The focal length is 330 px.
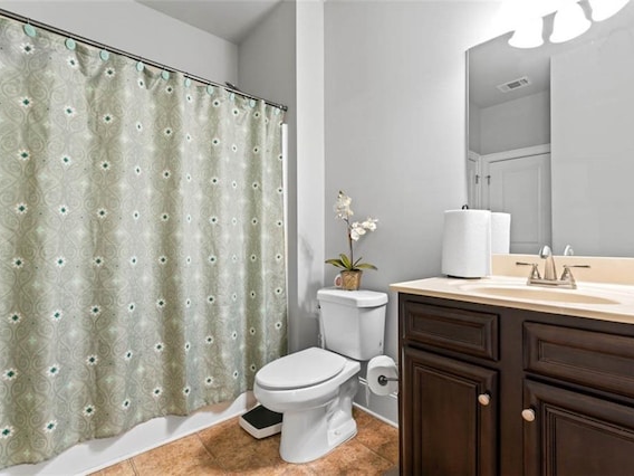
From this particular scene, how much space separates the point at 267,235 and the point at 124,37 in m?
1.57

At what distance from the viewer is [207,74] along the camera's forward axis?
251cm

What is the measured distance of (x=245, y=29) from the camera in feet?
8.04

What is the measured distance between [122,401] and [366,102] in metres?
1.98

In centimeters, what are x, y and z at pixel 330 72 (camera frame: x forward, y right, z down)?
(216, 10, -108)

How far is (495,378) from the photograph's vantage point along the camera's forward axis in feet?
3.14

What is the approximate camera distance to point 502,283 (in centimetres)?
127

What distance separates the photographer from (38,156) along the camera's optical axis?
54.6 inches

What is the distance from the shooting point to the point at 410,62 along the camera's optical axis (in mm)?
1719

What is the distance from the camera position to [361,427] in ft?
5.86

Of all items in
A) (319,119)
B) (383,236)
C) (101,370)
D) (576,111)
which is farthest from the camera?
(319,119)

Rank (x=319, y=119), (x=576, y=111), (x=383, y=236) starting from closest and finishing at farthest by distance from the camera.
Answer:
(x=576, y=111), (x=383, y=236), (x=319, y=119)

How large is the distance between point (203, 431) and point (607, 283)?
77.8 inches

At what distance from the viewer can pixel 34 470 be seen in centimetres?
140

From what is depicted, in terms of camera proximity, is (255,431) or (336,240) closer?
(255,431)

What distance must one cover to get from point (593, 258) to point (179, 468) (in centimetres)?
192

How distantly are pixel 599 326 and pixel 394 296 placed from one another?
3.47 ft

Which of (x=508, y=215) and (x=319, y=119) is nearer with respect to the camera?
(x=508, y=215)

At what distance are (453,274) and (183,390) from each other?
144 centimetres

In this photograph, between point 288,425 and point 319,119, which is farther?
point 319,119

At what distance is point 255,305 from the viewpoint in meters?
1.98

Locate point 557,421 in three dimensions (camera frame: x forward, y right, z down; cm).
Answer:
(84, 63, 48)

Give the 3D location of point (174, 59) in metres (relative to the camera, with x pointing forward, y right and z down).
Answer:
(2.38, -0.99, -1.25)
